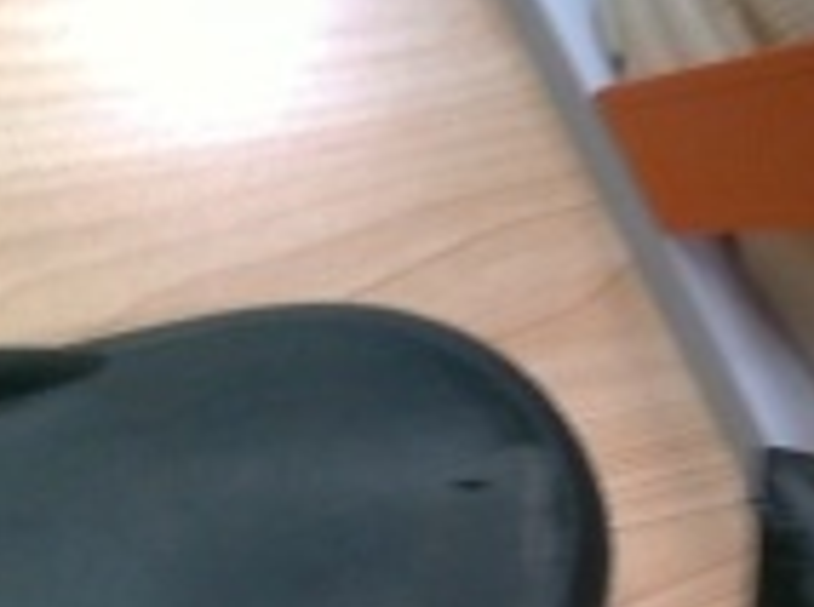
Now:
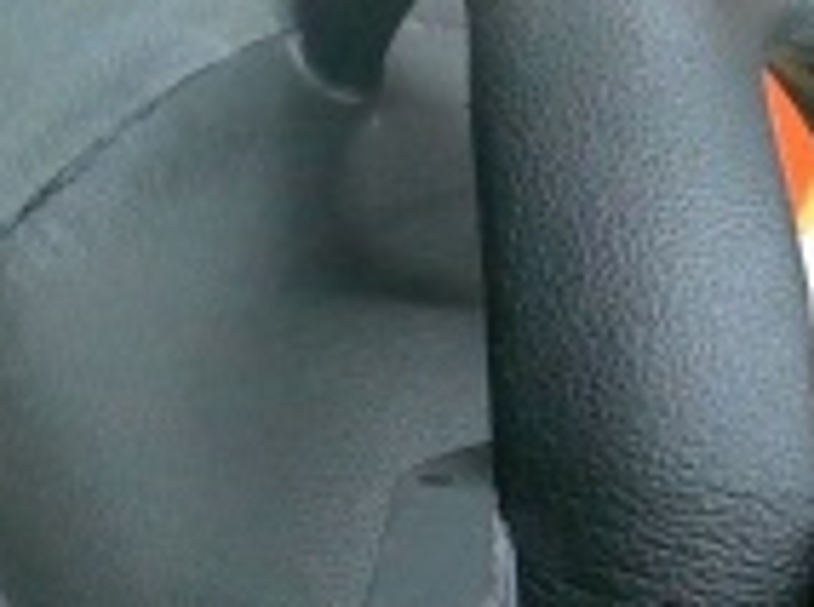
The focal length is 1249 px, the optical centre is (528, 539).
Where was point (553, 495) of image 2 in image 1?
moved
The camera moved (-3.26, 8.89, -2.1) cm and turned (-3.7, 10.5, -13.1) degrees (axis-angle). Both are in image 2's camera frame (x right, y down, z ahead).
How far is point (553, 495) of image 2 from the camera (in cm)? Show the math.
Same point in image 1: it moved, so can't triangulate
Depth ≈ 8.3 cm
